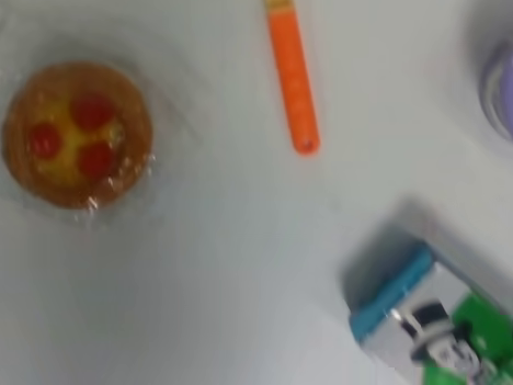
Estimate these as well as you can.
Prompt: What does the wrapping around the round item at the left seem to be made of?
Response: Clear plastic

Prompt: lateral/vertical alignment correction for the spot at x=277, y=2
Reply in plain English.
Response: Adjust 17 mm right and 8 mm up.

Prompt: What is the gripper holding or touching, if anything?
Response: Nothing that can be seen

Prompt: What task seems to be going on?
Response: Unclear; perhaps picking up tabletop items

Prompt: I'd like the distance from the camera to the spot at x=277, y=2. Reply in plain English.
Response: Close to 315 mm.

